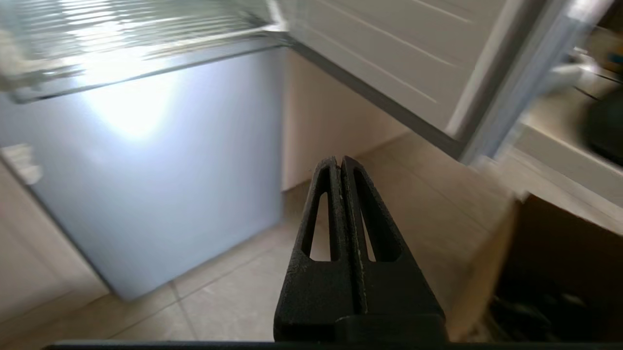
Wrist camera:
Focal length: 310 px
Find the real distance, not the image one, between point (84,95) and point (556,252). 54.9 in
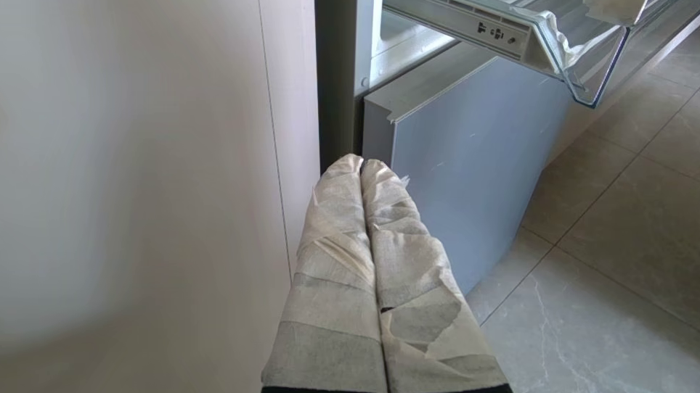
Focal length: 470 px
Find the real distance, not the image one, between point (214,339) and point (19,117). 16.8 in
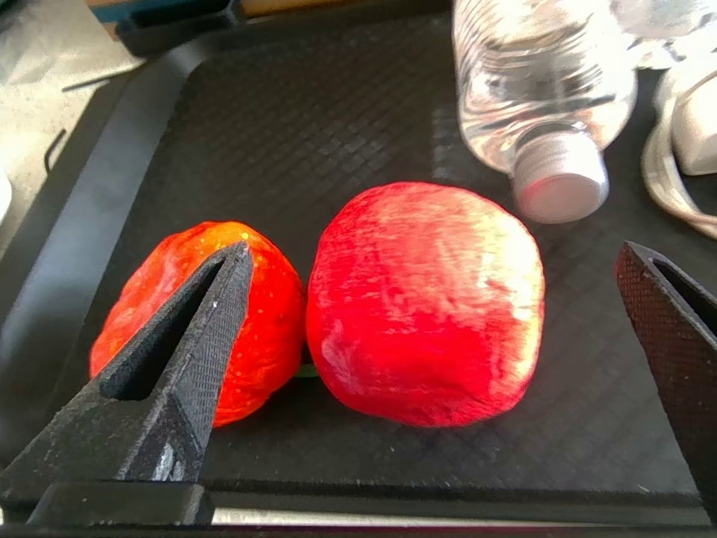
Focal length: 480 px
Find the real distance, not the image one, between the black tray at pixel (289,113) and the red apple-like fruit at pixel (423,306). 8.6 in
